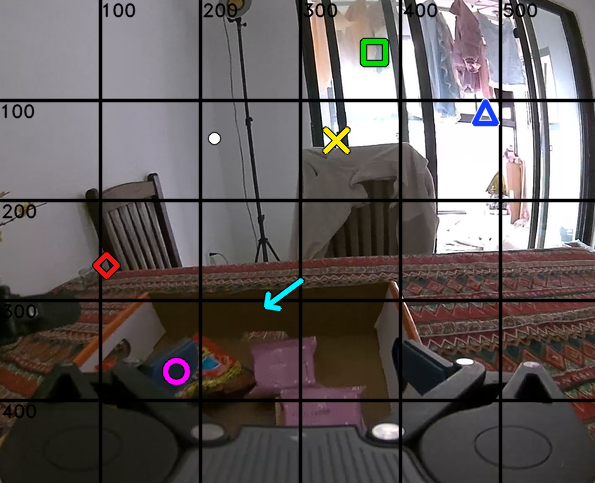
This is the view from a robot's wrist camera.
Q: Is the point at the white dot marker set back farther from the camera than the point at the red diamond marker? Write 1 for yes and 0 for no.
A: 1
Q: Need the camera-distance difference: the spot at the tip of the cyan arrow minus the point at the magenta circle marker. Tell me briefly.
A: Estimated 0.27 meters.
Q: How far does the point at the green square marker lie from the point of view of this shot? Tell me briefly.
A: I'd say 1.91 meters.
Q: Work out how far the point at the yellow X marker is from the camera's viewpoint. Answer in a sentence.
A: The point at the yellow X marker sits about 1.88 meters away.
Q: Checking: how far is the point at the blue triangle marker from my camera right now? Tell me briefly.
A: That's 2.96 meters.
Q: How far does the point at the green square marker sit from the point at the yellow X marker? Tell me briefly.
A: They're about 0.83 meters apart.
